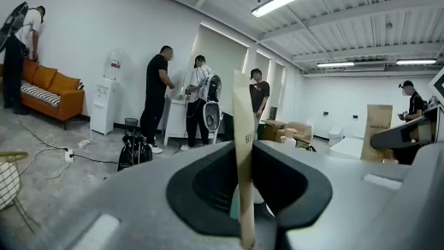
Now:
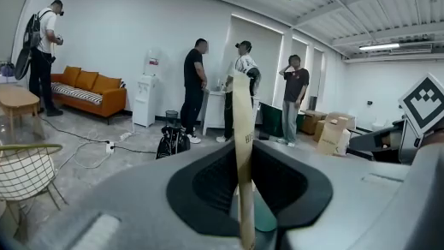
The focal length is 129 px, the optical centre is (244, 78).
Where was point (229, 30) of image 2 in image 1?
[196, 39]
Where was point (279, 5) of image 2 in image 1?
[247, 21]
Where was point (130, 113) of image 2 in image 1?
[88, 118]
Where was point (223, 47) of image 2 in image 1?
[189, 55]
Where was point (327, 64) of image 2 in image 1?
[287, 78]
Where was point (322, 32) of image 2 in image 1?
[284, 49]
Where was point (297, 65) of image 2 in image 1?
[258, 78]
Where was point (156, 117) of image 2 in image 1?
[115, 125]
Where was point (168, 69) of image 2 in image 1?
[130, 74]
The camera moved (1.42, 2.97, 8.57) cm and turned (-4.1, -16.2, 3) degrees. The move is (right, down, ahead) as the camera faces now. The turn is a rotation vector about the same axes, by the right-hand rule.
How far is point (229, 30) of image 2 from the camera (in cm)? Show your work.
Same point in image 1: (196, 39)
Lens distortion: small
Corrected for the turn = (196, 39) rotated by (4.1, 16.2, -3) degrees = (232, 33)
Shift in x = 232 - 229 = 3 px, too small to triangulate
Depth ≈ 284.3 cm
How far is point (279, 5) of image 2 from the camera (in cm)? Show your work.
Same point in image 1: (247, 21)
Lens distortion: too large to triangulate
Depth ≈ 274.1 cm
